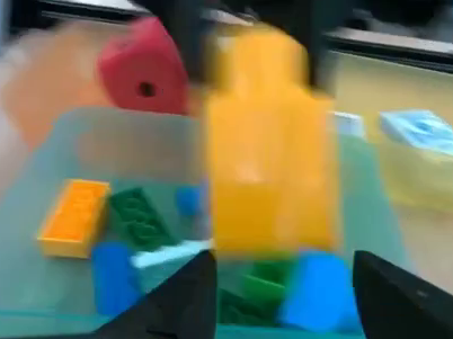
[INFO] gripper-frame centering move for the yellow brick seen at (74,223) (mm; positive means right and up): [-142, -49]
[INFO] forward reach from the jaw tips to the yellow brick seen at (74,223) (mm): 147
